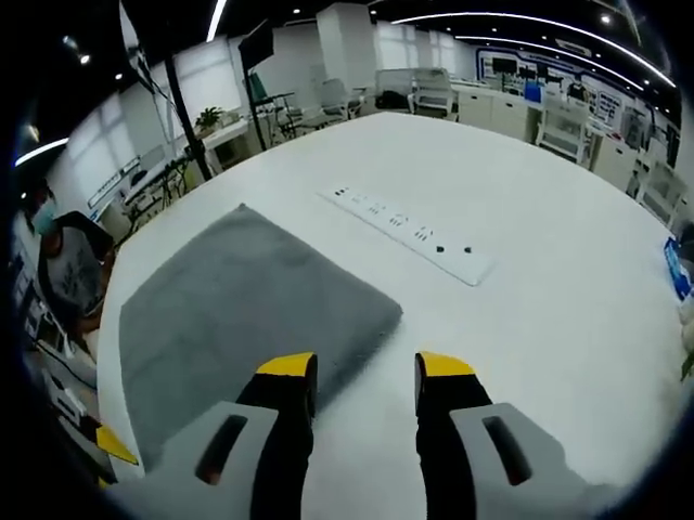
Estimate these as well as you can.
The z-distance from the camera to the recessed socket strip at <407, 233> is 29.1 centimetres.
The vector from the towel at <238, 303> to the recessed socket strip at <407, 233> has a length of 22.9 centimetres.
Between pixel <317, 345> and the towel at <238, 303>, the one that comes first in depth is pixel <317, 345>.
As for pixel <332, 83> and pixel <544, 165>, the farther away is pixel <332, 83>.
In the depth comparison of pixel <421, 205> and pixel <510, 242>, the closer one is pixel <510, 242>.
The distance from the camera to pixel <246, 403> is 6.1 centimetres.
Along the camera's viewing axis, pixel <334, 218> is 34.0 centimetres out.
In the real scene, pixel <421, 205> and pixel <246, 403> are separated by 32.8 centimetres, point to point.
